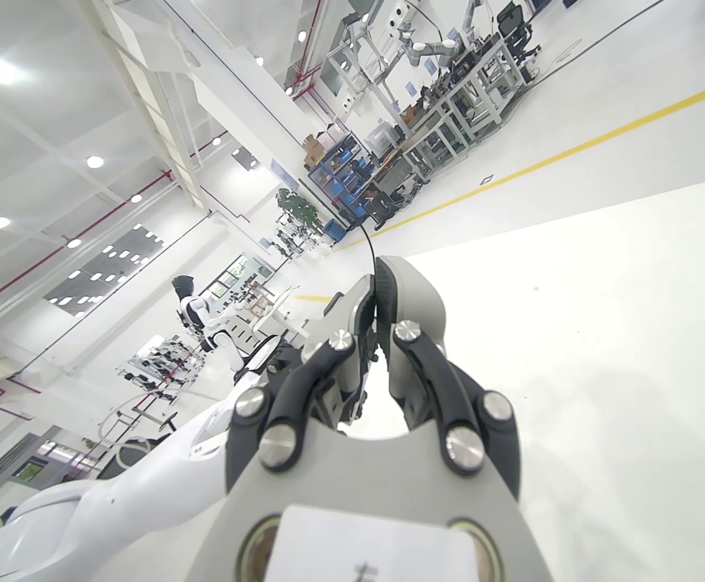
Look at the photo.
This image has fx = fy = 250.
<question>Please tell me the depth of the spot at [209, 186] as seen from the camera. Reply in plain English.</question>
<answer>Roughly 6.42 meters.</answer>
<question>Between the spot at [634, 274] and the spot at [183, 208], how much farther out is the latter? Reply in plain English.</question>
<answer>6.01 meters farther.</answer>
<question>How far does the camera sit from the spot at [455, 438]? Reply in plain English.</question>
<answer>Looks like 0.06 meters.</answer>
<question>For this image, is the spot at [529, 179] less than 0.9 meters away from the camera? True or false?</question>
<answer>False.</answer>
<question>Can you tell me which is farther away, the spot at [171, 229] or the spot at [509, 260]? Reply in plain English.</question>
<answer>The spot at [171, 229] is the more distant one.</answer>
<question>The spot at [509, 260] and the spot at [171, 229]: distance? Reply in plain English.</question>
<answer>Best guess: 7.82 meters.</answer>
